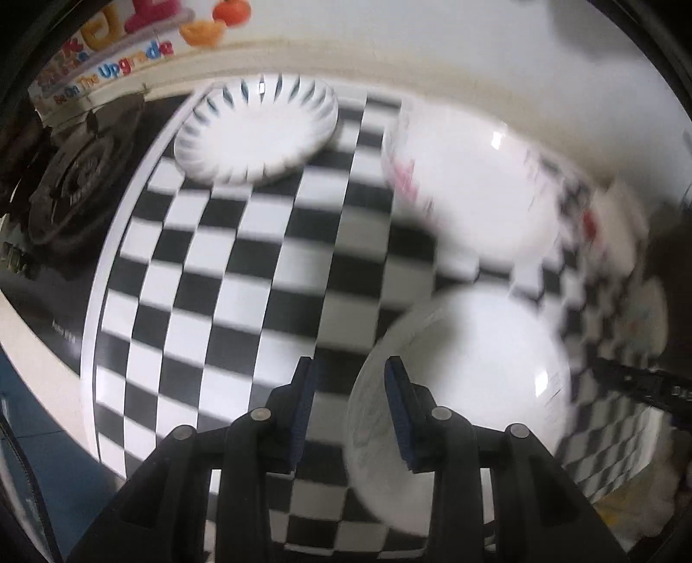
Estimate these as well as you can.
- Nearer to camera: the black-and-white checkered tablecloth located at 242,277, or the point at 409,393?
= point at 409,393
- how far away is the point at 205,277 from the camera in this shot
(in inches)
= 8.3
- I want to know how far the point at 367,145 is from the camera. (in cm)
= 25.7
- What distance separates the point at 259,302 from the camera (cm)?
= 21.1
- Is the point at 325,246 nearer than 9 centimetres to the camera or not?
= no
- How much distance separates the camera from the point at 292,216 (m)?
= 0.230
